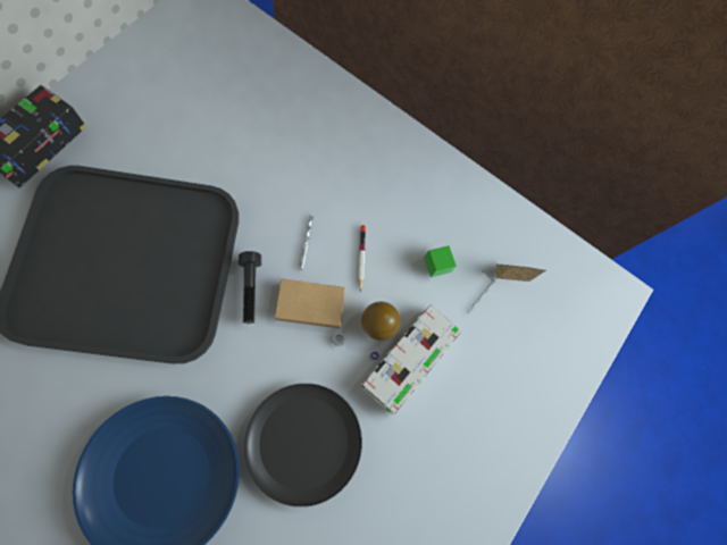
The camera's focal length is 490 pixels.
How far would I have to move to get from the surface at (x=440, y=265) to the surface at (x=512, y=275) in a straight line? 10.5 cm
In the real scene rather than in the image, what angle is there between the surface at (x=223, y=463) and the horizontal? 26 degrees
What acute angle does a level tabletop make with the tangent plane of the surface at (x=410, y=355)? 0 degrees
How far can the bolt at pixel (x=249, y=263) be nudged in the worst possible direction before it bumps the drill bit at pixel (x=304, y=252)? 4.9 cm
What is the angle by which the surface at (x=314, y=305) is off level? 0 degrees
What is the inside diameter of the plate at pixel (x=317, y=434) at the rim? 13.8 cm
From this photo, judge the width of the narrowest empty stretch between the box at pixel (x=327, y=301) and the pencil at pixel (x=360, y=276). 2.0 cm
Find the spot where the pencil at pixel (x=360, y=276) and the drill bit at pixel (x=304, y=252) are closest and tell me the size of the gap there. 6.6 cm
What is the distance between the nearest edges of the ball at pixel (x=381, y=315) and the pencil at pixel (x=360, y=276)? 2.8 cm
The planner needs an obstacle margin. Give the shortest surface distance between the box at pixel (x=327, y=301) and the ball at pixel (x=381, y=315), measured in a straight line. 2.6 cm
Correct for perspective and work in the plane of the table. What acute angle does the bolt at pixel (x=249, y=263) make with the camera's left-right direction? 87 degrees
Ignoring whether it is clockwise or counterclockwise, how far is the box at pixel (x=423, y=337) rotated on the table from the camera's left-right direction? 49 degrees
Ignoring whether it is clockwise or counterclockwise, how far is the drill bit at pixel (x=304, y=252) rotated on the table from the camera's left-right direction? 81 degrees
